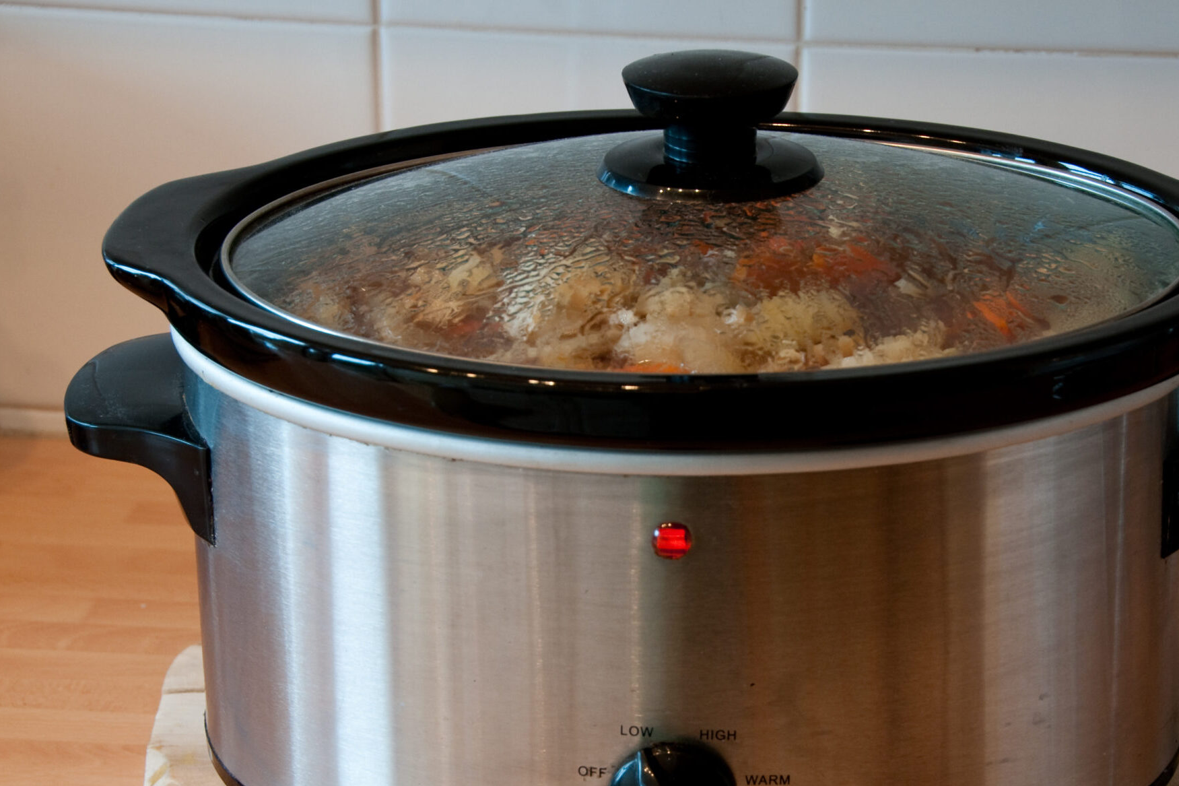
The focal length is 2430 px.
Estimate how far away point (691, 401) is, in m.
0.693
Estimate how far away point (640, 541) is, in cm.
72.7
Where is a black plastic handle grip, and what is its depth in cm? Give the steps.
Position in the image: (710, 129)
Edges: (611, 149), (815, 156)
Size in pixels = sqrt((815 - 611)**2 + (156 - 149)**2) = 204 px
Real size ~ 6.8 cm
Distance = focal length * real size / size in pixels = 2430 * 6.8 / 204 = 81.0 cm
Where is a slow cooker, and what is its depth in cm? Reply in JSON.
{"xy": [700, 484], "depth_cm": 72.0}
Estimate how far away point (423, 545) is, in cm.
74.3
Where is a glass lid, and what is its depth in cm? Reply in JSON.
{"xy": [705, 244], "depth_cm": 79.0}
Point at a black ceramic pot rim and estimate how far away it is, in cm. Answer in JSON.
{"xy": [700, 406], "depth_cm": 69.4}
